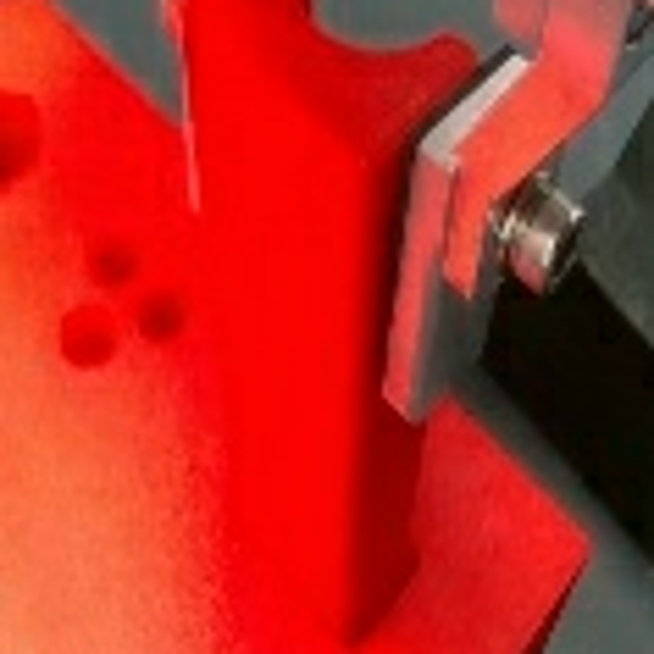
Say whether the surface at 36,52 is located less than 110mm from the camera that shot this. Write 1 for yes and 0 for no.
0
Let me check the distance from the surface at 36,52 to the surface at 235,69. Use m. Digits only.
0.172
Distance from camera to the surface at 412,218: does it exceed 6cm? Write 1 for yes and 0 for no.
1
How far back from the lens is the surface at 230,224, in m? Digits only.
0.144
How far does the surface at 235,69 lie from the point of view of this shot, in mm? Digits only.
126
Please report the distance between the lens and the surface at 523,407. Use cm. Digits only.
27.6
